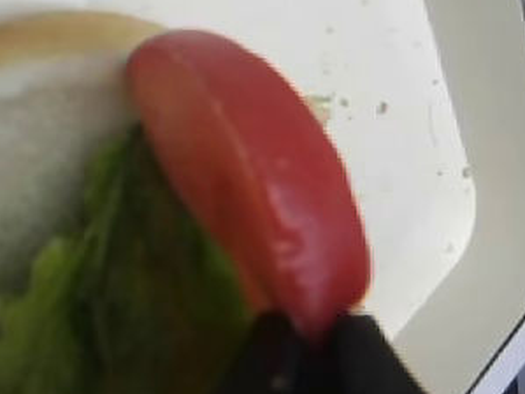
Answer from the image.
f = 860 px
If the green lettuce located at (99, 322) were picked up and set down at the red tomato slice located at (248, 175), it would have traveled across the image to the right.
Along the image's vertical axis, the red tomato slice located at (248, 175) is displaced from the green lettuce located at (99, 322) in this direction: up.
